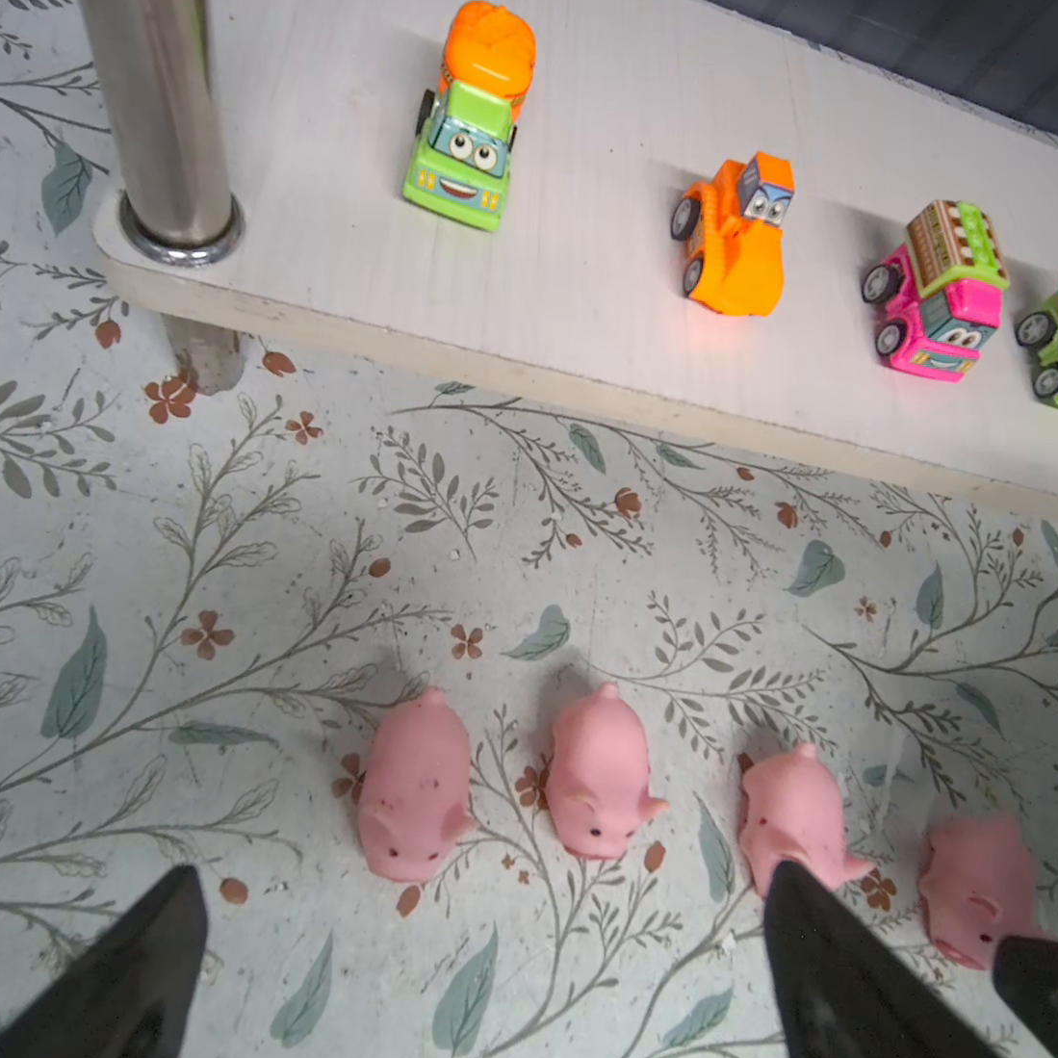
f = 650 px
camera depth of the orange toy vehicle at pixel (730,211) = 21 cm.
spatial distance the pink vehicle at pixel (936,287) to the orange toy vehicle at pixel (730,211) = 8 cm.
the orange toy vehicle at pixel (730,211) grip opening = 4 cm.
